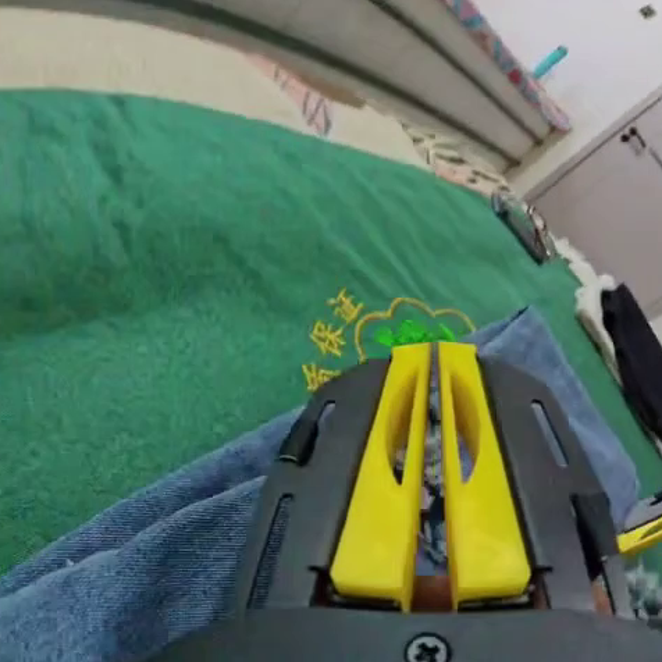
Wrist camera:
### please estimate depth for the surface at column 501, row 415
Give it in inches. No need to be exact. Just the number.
3

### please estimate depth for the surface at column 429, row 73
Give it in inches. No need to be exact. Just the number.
52

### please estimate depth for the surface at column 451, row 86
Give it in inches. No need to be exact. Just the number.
57

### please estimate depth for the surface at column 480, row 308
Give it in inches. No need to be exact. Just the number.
19

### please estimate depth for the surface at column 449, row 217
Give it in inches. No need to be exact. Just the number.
22

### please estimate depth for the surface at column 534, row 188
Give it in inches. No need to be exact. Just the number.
93

